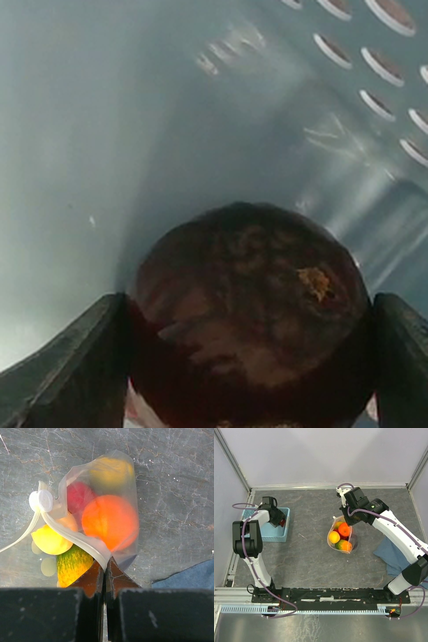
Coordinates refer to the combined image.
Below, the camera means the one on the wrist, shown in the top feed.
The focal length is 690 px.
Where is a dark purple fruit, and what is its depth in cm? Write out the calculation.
Pixel: (247, 315)
Edges: (134, 334), (372, 334)
Size in pixels = 372 - 134 = 238 px
True size ≈ 4.5 cm
Depth = focal length × true size / size in pixels = 690 × 4.5 / 238 = 13.0 cm
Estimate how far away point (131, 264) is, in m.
0.147
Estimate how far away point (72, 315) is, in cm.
14.7
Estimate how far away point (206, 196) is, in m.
0.147
